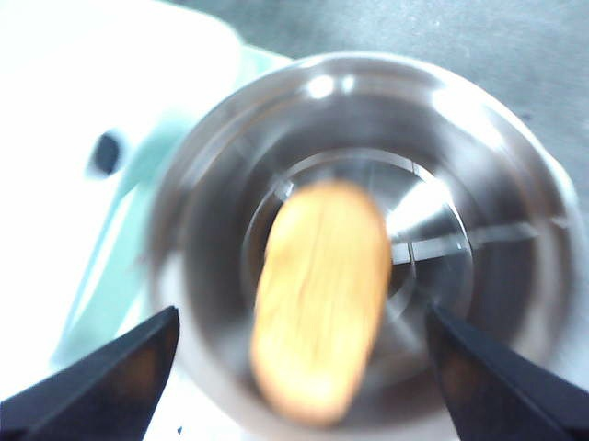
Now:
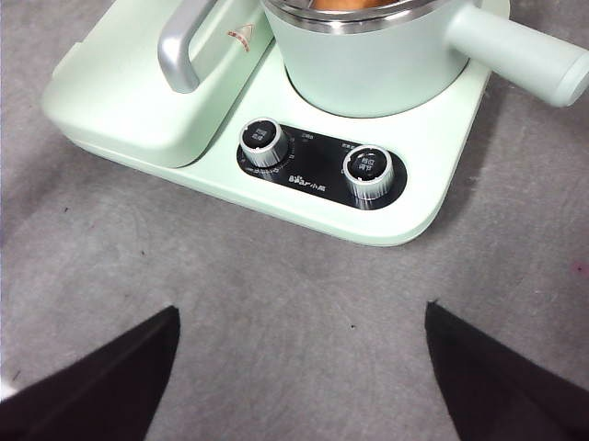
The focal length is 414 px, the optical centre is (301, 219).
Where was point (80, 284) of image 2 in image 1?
out of view
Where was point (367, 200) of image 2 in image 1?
out of view
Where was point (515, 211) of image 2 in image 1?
out of view
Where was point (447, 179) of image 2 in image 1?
out of view
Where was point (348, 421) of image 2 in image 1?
out of view
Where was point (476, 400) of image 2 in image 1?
on the gripper
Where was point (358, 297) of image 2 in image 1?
out of view
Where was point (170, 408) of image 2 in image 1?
out of view
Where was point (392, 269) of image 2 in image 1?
out of view
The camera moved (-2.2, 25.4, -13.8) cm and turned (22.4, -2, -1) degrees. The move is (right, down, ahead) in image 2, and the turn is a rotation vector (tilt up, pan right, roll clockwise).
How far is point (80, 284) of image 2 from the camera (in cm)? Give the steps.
Same point in image 1: out of view, so can't triangulate
Depth: about 37.9 cm
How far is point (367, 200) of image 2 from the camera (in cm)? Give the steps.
Same point in image 1: out of view, so can't triangulate
Depth: about 28.6 cm
